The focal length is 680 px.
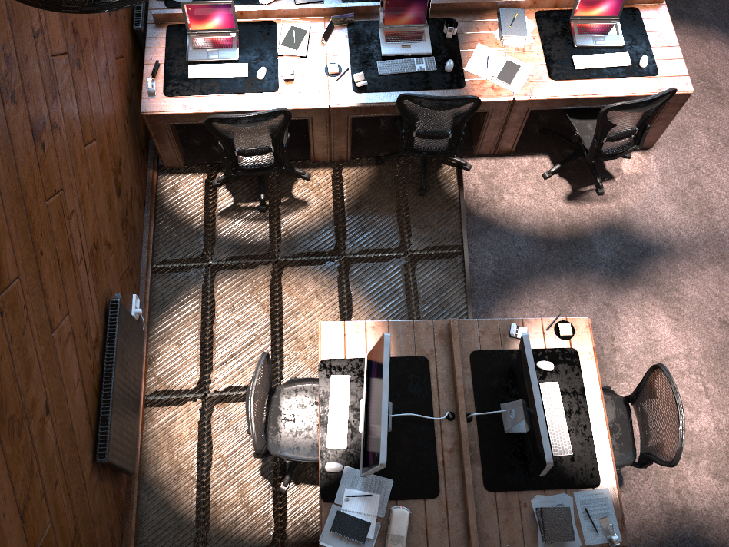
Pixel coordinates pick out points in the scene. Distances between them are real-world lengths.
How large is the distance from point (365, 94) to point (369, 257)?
1.23 meters

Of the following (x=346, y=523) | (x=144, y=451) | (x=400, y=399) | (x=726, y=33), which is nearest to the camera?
(x=346, y=523)

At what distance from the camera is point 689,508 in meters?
4.64

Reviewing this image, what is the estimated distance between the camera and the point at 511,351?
427 cm

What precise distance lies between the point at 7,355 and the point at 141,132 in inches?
112

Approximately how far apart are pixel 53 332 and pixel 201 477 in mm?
1681

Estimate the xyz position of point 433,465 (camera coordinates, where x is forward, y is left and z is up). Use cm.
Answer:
(398, -40, -112)

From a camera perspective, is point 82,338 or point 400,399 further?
point 400,399

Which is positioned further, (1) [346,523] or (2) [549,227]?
(2) [549,227]

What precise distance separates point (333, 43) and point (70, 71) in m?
2.08

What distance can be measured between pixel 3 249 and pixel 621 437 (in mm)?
3701

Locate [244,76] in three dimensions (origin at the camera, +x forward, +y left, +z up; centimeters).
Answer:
(505, 89, 146)

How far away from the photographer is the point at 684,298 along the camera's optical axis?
526cm

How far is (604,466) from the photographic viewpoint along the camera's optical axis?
402 cm

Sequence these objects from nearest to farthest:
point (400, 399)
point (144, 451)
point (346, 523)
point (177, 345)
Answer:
point (346, 523), point (400, 399), point (144, 451), point (177, 345)

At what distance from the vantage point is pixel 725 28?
6381mm

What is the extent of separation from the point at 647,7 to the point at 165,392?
188 inches

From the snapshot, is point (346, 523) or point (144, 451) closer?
point (346, 523)

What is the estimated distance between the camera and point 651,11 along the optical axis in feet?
17.9

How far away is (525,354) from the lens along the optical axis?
3708mm

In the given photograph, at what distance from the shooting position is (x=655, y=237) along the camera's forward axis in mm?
5465

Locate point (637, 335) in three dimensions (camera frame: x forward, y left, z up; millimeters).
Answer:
(5133, -2050, -464)

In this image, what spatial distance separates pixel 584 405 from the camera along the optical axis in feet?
13.6
